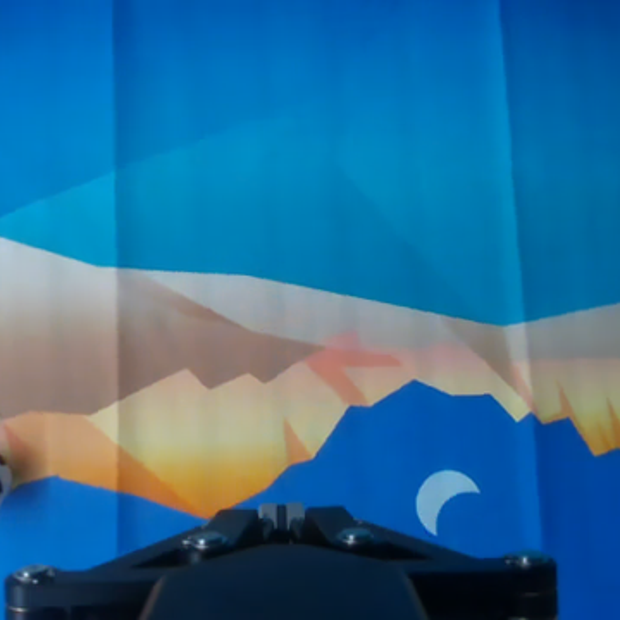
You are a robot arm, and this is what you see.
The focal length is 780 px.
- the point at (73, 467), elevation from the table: 0 centimetres
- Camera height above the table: 43 centimetres
